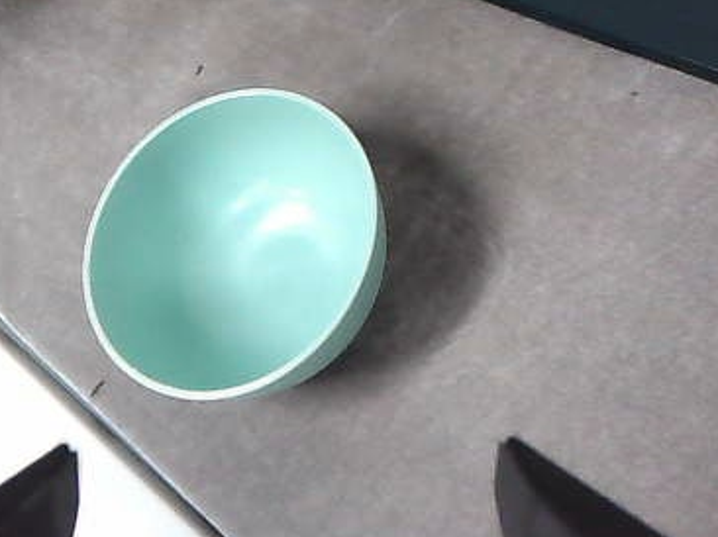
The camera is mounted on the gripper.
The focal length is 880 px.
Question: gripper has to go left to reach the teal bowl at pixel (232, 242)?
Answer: yes

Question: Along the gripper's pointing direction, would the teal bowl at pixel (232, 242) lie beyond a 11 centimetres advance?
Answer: yes

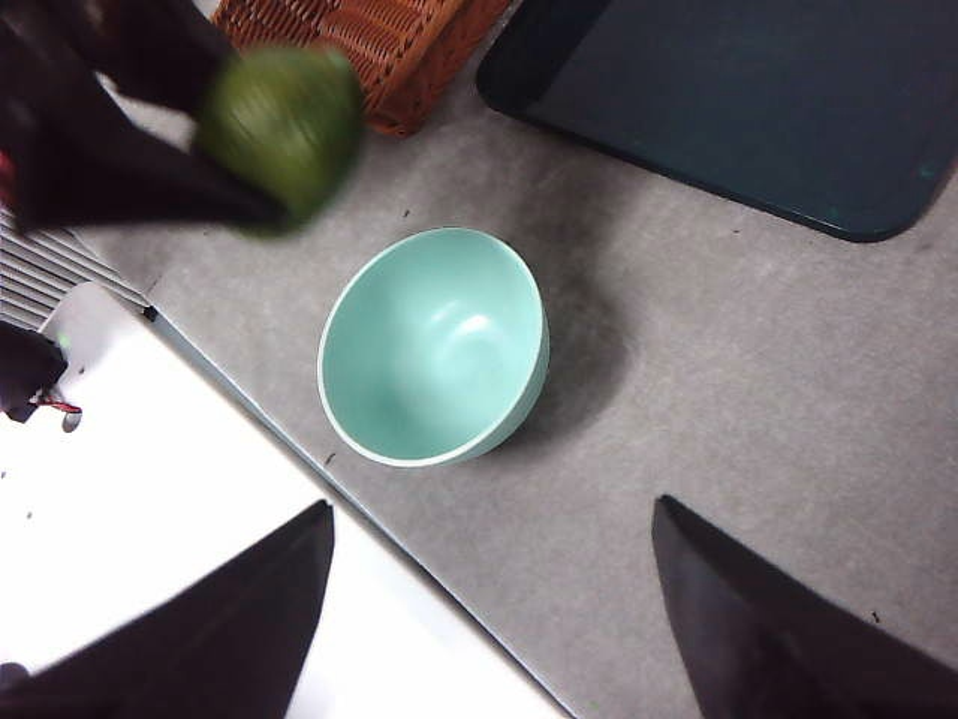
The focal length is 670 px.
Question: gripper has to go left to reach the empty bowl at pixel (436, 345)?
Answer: yes

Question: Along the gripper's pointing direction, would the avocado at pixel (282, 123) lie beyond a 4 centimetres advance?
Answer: yes

